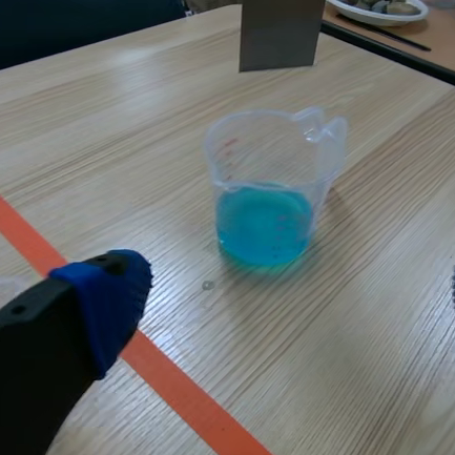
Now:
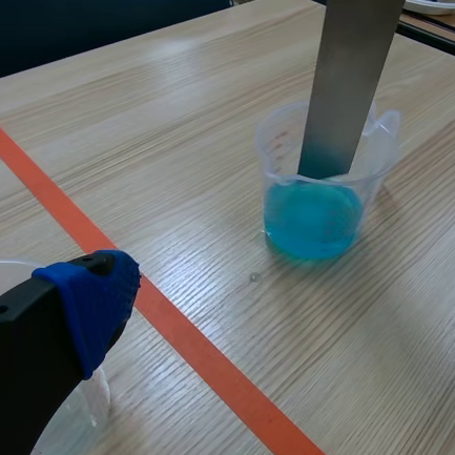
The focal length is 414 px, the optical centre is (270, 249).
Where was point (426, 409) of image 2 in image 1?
[376, 409]
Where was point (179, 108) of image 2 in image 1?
[132, 117]
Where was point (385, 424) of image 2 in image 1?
[337, 425]
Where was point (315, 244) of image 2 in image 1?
[267, 250]
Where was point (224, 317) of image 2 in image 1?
[176, 327]
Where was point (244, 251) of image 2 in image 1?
[197, 260]
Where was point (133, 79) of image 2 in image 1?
[86, 88]
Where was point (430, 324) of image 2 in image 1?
[380, 325]
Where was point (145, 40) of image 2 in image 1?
[98, 48]
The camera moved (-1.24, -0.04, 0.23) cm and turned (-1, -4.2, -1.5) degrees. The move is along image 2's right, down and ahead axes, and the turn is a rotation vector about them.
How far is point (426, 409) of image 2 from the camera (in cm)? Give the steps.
In image 1: (376, 409)
Lens distortion: small
Corrected for the turn = (376, 409) rotated by (1, 4.2, 1.5) degrees = (404, 407)
Parallax in x = 404 - 426 = -22 px
Pixels from centre = 404 - 270 = 134 px
Depth = (focal length × move right - pixels from centre × move ahead) / parallax = (414 × (-1.24) - 134 × 0.23) / (-22) = (-513.36 - 30.82) / (-22) = -544.18 / (-22) = 24.7 cm
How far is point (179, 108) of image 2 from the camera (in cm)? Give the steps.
In image 1: (132, 117)
Lens distortion: small
Corrected for the turn = (132, 117) rotated by (1, 4.2, 1.5) degrees = (168, 109)
Parallax in x = 168 - 179 = -11 px
Pixels from centre = 168 - 270 = -102 px
Depth = (focal length × move right - pixels from centre × move ahead) / parallax = (414 × (-1.24) - (-102) × 0.23) / (-11) = (-513.36 - (-23.46)) / (-11) = -489.9 / (-11) = 44.5 cm
